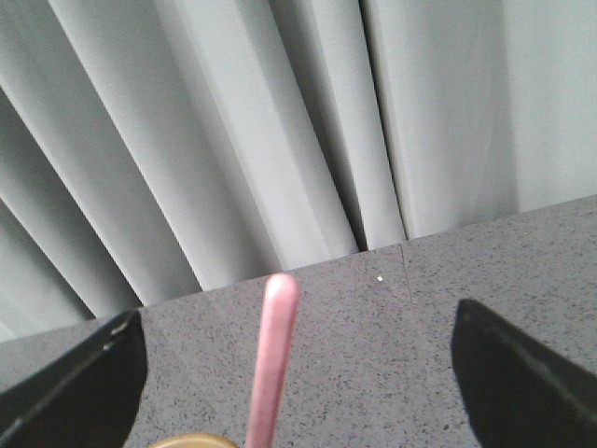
**In the gripper frame, what is the left/right and up/down move toward the pale pink chopstick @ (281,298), in mm? A rough figure will do.**
left by 6, then up by 19

